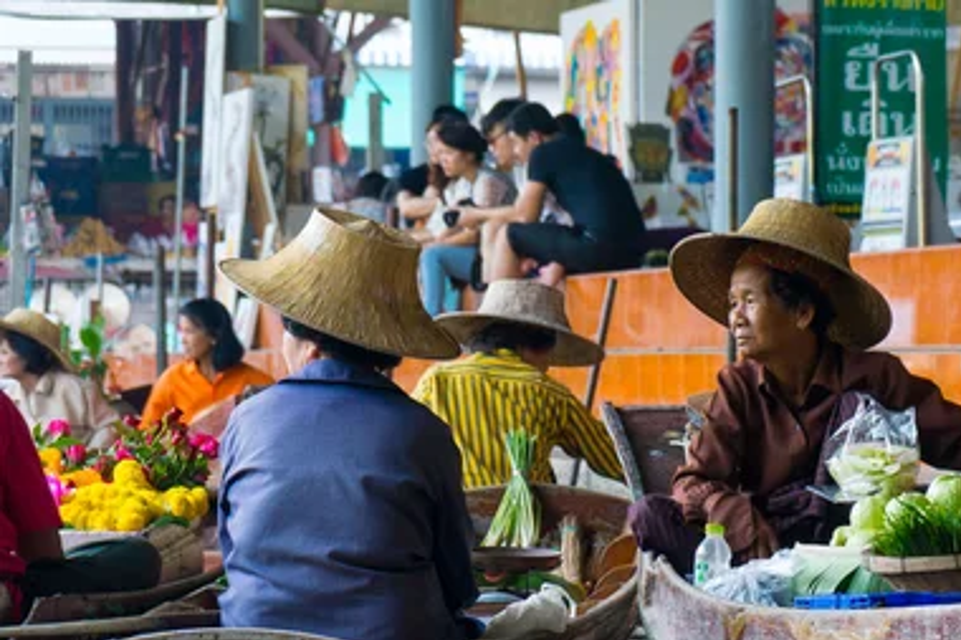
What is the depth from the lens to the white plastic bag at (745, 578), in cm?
1003.8
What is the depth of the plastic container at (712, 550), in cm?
1050.3
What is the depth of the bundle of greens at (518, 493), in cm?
1270.7
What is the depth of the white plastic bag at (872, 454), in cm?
1019.0
